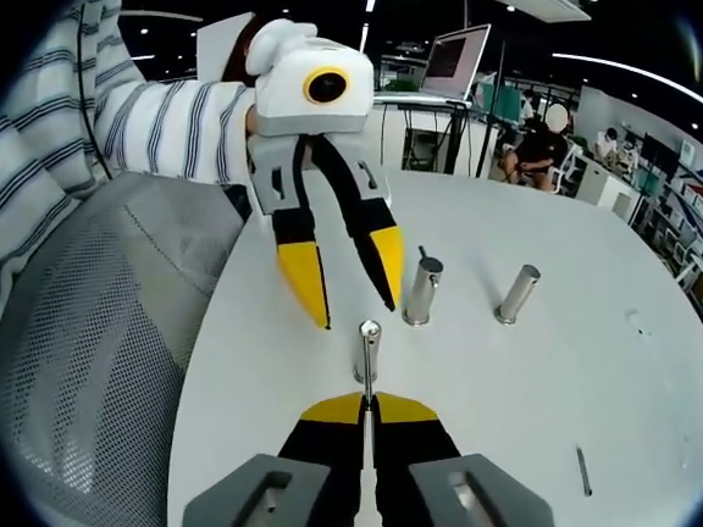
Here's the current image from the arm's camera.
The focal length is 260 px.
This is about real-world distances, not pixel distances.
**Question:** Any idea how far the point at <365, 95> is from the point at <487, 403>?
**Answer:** 23.8 cm.

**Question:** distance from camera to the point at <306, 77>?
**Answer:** 11.7 cm.

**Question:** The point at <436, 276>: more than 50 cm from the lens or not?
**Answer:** No.

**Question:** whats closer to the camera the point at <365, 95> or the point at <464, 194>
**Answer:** The point at <365, 95>.

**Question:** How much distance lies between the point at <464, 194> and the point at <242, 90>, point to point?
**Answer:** 42.6 cm.

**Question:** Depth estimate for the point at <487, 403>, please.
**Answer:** 16.3 cm.

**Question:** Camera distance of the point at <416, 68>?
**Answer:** 391.7 cm.

